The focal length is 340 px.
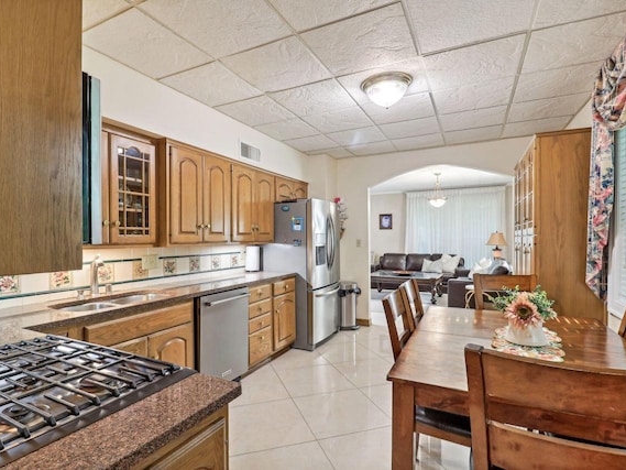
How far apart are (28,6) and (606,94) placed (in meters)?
2.84

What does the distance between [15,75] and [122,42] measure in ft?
5.97

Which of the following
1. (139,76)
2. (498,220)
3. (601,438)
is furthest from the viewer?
(498,220)

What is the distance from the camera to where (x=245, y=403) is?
2.57 m

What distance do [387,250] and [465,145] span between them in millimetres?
5138

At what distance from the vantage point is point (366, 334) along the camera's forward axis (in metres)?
4.42

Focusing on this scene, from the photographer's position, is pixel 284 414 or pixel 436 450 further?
pixel 284 414

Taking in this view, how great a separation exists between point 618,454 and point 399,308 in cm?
111

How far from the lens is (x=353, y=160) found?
16.3 ft

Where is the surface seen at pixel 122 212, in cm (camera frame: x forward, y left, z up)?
(229, 132, 15)

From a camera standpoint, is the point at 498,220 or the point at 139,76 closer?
the point at 139,76

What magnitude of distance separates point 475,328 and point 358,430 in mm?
1026

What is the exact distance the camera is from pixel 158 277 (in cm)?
285

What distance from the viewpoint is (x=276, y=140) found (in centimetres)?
407

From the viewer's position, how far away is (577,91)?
2790 millimetres

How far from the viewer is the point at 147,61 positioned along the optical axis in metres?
2.24

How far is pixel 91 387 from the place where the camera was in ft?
2.79

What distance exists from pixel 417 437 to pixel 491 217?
24.3ft

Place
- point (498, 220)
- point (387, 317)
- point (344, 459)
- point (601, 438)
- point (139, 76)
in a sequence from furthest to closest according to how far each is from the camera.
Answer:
point (498, 220), point (139, 76), point (344, 459), point (387, 317), point (601, 438)

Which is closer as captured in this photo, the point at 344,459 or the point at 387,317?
the point at 387,317

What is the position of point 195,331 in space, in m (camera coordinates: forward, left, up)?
(2.49, 0.88, -0.72)

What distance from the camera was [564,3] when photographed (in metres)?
1.75

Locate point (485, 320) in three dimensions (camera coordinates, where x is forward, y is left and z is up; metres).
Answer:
(2.15, -1.09, -0.54)
